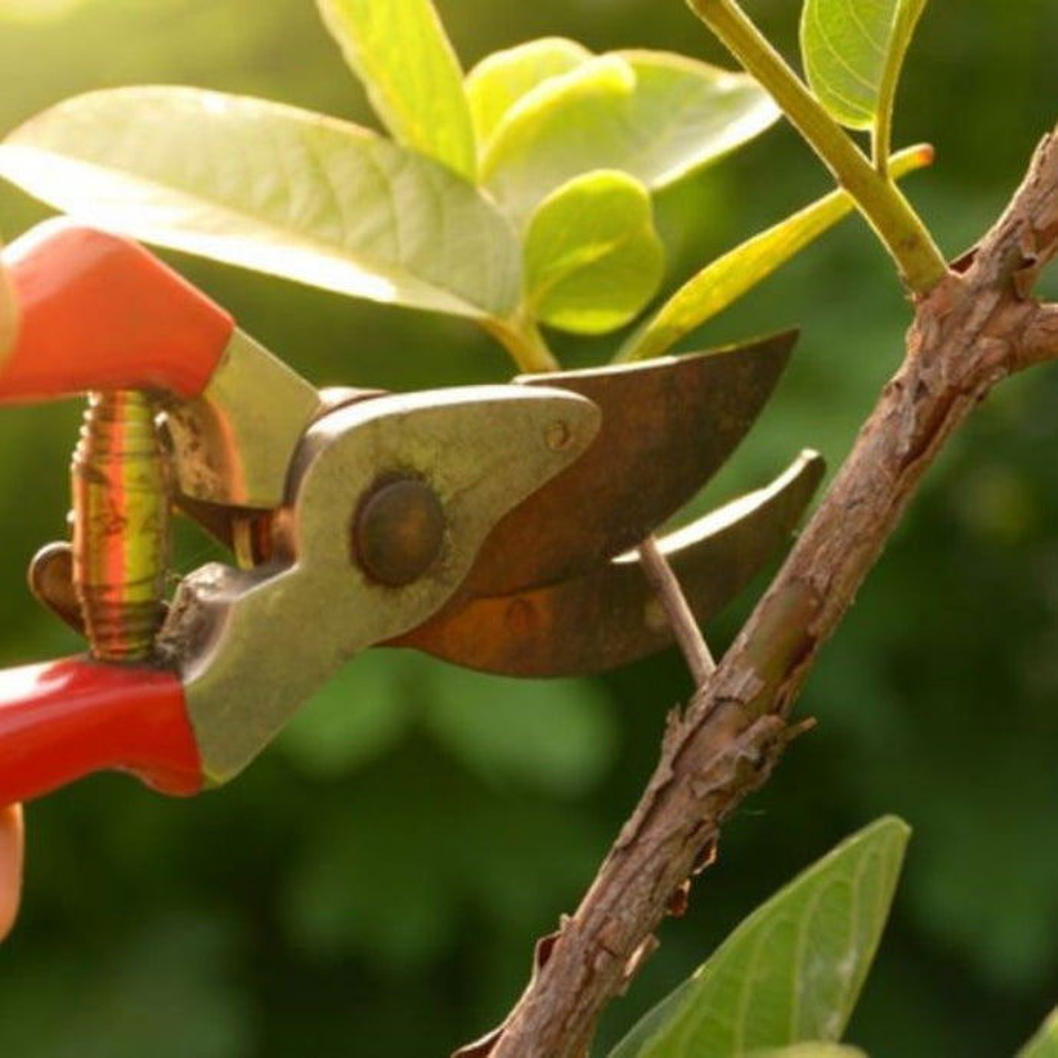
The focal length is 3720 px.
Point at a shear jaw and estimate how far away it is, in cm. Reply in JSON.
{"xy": [331, 558], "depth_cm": 47.6}
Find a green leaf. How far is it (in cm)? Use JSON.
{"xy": [745, 267], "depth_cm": 47.6}
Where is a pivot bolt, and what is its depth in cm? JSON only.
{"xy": [399, 532], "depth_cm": 47.9}
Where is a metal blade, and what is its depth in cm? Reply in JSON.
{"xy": [621, 594], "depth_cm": 51.5}
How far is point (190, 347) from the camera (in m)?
0.47
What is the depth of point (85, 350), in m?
0.45
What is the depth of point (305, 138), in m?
0.49
